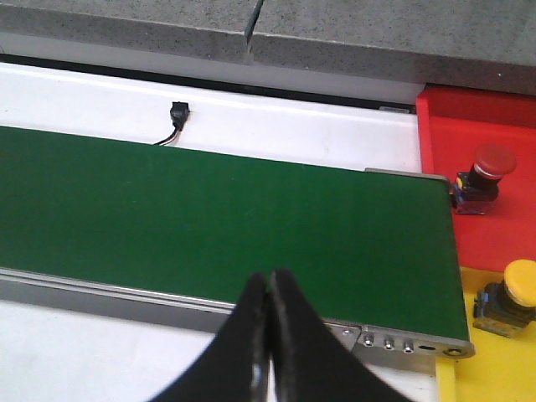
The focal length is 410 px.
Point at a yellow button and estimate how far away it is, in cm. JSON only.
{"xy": [520, 272], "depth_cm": 31.3}
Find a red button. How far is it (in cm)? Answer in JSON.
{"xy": [496, 159], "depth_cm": 37.7}
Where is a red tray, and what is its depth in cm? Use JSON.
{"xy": [458, 119], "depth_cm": 51.3}
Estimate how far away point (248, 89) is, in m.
0.548
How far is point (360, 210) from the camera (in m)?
0.351
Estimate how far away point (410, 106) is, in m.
0.525
